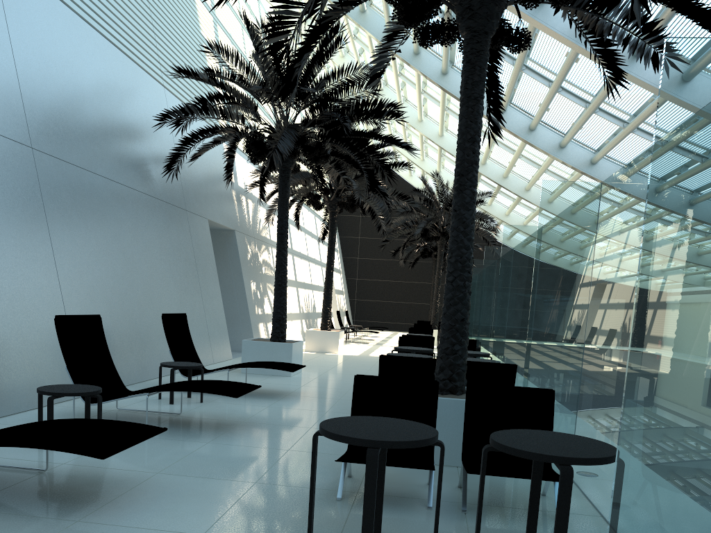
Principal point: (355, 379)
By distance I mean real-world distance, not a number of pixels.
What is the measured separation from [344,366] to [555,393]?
8910mm

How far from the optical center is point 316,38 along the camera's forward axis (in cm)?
664

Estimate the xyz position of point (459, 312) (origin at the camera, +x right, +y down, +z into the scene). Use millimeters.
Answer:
(1029, -659, 6002)

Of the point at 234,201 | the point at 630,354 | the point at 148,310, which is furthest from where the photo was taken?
the point at 234,201

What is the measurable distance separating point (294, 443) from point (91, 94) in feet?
23.1

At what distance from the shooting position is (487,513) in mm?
4450

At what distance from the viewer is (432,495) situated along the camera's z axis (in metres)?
4.78

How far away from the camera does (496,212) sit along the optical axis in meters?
28.6

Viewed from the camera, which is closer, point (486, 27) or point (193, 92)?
point (486, 27)

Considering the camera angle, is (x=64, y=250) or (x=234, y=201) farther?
(x=234, y=201)

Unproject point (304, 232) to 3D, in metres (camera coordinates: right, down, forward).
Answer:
(-2.15, -6.17, 25.51)

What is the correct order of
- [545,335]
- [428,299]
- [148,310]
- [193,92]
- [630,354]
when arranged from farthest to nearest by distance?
1. [428,299]
2. [193,92]
3. [148,310]
4. [545,335]
5. [630,354]

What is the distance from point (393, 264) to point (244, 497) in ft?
107

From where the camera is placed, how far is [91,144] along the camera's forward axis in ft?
30.6

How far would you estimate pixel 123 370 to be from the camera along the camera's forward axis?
9.28 metres

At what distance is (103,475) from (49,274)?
164 inches

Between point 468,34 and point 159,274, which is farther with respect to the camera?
point 159,274

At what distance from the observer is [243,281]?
1605cm

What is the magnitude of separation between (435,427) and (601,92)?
10853mm

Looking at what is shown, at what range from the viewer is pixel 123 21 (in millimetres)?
11073

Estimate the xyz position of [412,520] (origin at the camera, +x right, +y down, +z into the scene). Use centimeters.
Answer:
(40, 98, 420)

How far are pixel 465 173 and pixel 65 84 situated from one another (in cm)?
648

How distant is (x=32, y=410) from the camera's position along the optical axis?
7077 millimetres
